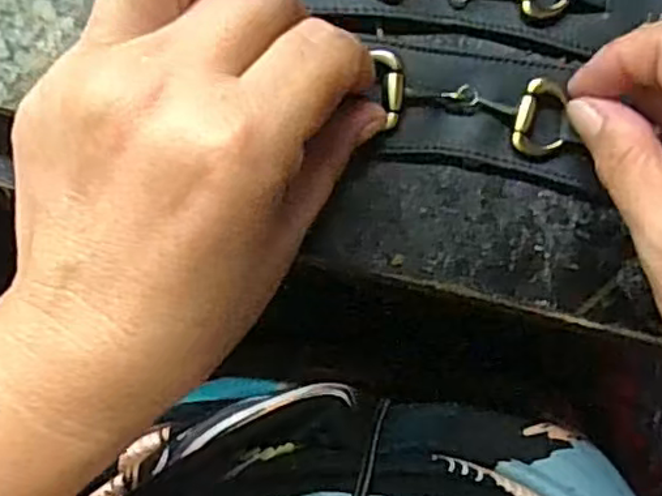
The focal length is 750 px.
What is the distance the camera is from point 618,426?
437 millimetres

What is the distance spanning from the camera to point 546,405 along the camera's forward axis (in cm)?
45.2

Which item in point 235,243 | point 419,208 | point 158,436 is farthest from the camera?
point 158,436

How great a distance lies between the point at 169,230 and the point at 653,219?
13.3 centimetres

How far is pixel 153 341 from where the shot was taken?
0.621 ft

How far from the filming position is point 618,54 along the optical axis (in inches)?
8.58

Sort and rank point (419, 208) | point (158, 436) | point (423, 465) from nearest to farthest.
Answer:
point (419, 208)
point (423, 465)
point (158, 436)

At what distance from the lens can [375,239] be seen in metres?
0.25

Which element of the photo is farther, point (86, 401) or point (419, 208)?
point (419, 208)

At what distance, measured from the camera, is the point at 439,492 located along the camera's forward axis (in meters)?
0.28

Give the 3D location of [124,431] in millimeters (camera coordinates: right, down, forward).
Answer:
(-53, 48, 202)

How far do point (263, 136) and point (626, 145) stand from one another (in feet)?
0.37

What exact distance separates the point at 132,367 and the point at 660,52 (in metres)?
0.16

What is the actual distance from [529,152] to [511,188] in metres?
0.01

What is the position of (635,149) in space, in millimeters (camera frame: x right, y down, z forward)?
(91, -29, 217)

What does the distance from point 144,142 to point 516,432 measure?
207mm

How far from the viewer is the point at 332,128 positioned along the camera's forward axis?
8.82 inches

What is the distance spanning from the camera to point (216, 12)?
0.628 ft

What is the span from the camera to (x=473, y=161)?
251 millimetres

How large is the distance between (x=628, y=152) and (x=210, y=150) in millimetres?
124

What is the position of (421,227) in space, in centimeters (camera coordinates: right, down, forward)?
(3.1, -0.7, 25.2)

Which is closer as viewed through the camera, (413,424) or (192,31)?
(192,31)

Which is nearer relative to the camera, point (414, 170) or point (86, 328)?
point (86, 328)
